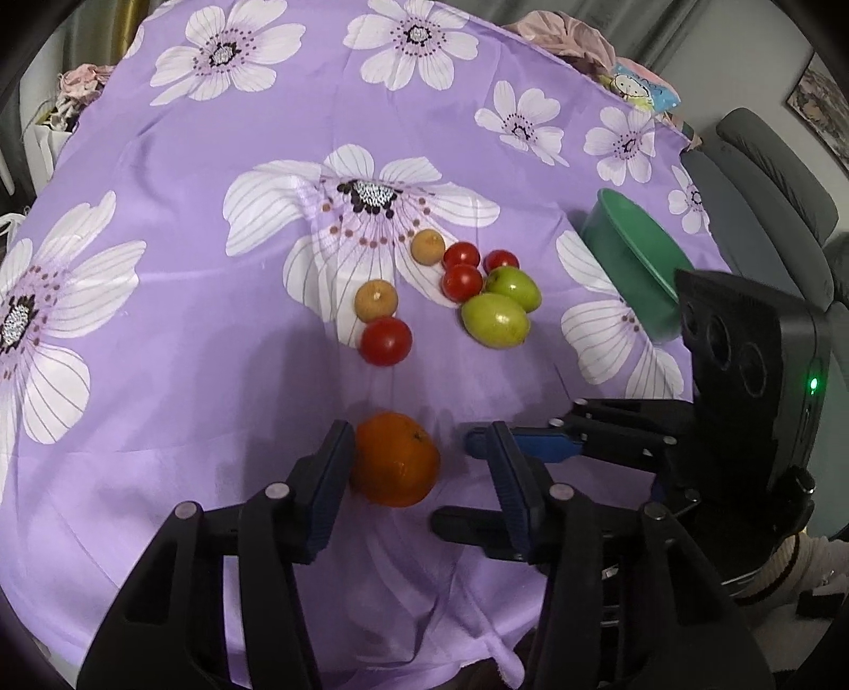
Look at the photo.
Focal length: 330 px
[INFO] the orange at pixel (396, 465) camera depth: 4.8 inches
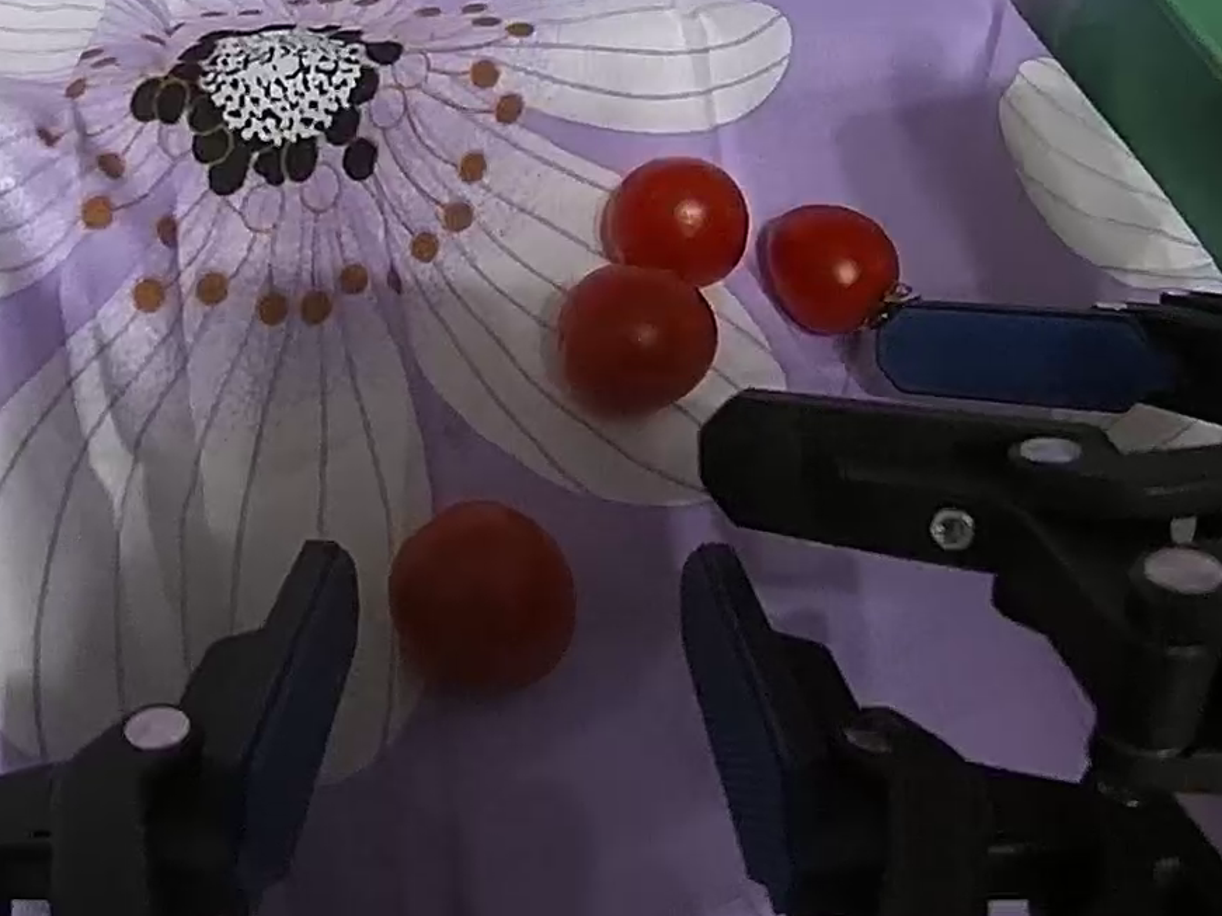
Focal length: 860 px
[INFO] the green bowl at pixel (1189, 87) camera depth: 7.0 inches
